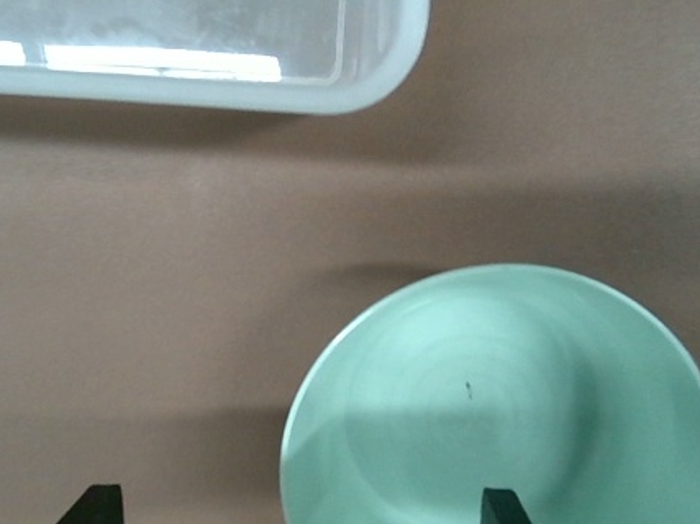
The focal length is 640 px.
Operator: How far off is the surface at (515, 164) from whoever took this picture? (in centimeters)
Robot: 20.4 cm or so.
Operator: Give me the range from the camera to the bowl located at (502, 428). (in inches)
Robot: The camera is 8.5 in from the bowl located at (502, 428).
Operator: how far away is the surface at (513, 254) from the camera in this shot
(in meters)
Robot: 0.210 m.
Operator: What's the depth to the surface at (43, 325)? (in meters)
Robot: Approximately 0.213 m.
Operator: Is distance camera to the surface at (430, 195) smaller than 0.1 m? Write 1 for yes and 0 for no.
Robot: 0
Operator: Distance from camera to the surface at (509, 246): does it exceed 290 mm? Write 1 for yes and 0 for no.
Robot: 0
